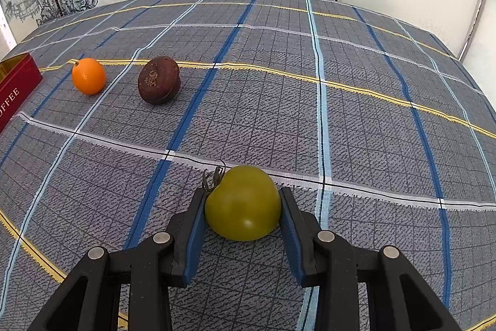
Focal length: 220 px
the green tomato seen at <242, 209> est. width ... 33 millimetres.
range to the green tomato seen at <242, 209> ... 95 millimetres.
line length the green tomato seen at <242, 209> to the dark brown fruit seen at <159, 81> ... 124 millimetres.
